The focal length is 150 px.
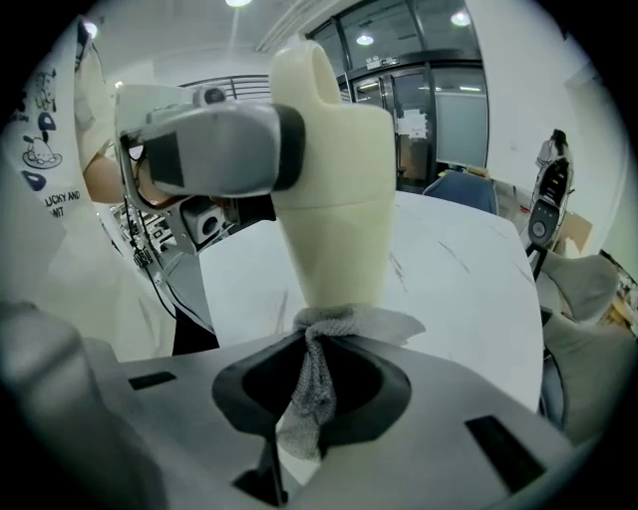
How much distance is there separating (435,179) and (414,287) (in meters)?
3.294

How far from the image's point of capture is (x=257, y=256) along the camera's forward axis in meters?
0.323

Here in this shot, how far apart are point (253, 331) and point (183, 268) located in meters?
2.583

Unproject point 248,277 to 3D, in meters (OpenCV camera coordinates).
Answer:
(-0.127, 0.037, 0.270)

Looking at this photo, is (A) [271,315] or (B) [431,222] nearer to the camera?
(A) [271,315]

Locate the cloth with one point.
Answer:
(354, 322)

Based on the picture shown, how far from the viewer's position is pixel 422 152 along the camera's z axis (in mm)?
2093

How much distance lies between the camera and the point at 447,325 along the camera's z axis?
13.8 cm

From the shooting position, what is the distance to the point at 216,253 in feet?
1.216

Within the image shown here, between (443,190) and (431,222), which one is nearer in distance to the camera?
(431,222)

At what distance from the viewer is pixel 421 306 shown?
0.168 metres

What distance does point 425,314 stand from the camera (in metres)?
0.158

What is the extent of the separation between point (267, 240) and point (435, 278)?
365 mm

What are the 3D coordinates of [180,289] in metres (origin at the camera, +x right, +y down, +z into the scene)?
(-1.700, 0.397, 1.495)

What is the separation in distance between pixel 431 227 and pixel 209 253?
1.922 ft

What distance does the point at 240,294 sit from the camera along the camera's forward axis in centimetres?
23.8

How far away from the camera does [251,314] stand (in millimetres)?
203

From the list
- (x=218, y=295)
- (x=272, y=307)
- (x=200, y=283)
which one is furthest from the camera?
(x=200, y=283)
